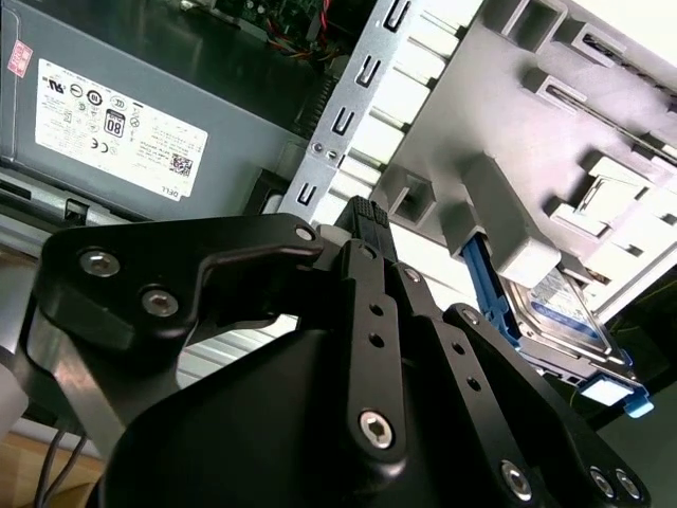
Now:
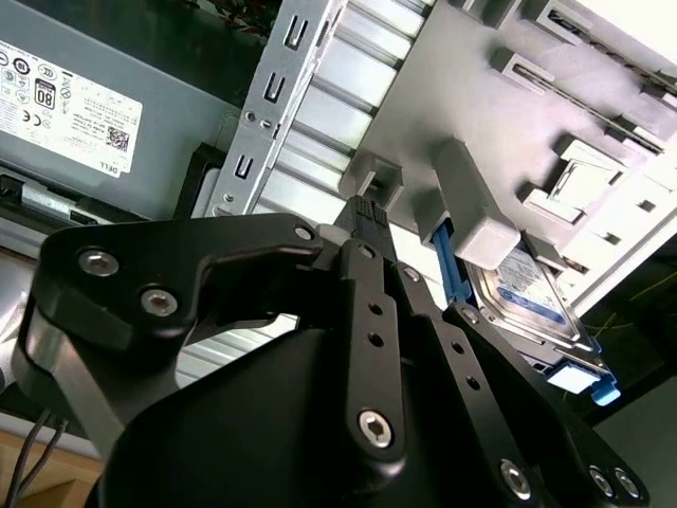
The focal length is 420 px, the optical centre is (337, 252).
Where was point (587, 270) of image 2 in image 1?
[609, 281]
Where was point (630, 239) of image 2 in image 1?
[653, 251]
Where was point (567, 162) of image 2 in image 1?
[594, 178]
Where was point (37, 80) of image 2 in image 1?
[108, 111]
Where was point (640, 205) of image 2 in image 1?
[663, 218]
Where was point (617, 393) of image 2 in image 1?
[650, 405]
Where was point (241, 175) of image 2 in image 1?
[303, 201]
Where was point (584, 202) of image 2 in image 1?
[610, 216]
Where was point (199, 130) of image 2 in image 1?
[260, 157]
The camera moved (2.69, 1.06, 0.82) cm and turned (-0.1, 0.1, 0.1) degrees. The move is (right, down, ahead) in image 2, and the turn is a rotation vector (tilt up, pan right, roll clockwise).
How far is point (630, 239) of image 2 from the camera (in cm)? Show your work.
In image 1: (653, 251)
Lens distortion: small
Without the rotation = (653, 251) rotated by (0.1, -0.1, -0.1) degrees = (652, 250)
Disparity in x = 652 − 630 = 22 px
Pixels from centre = 652 − 337 = 315 px
Depth = (focal length × move right − pixels from centre × move ahead) ÷ disparity = (420 × 2.69 − 315 × 0.82) ÷ 22 = (1129.8 − 258.3) ÷ 22 = 871.5 ÷ 22 = 39.6 cm
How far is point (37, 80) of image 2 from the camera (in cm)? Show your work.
In image 1: (108, 111)
Lens distortion: small
Without the rotation = (108, 111) rotated by (0.1, -0.1, -0.1) degrees = (107, 110)
Disparity in x = 107 − 37 = 70 px
Pixels from centre = 107 − 337 = -230 px
Depth = (focal length × move right − pixels from centre × move ahead) ÷ disparity = (420 × 2.69 − (-230) × 0.82) ÷ 70 = (1129.8 − (-188.6)) ÷ 70 = 1318.4 ÷ 70 = 18.8 cm
